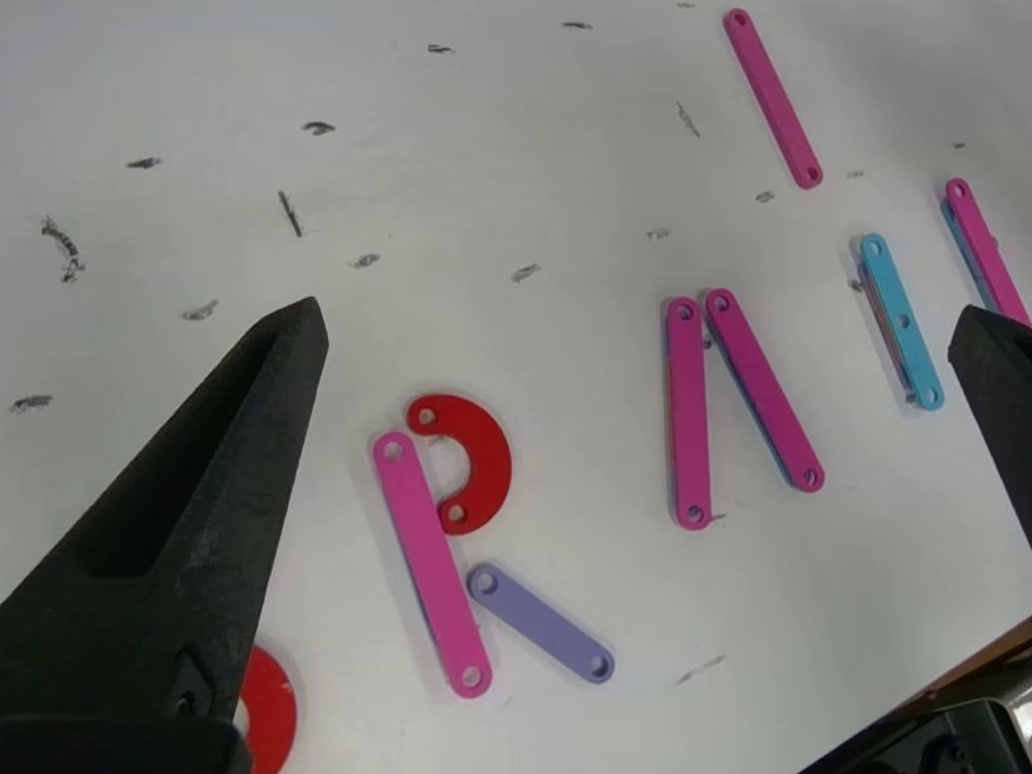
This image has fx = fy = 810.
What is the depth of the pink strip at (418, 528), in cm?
38.2
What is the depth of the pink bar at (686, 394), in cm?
45.7
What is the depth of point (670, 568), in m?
0.44
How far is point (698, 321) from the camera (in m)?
0.46
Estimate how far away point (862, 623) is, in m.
0.47
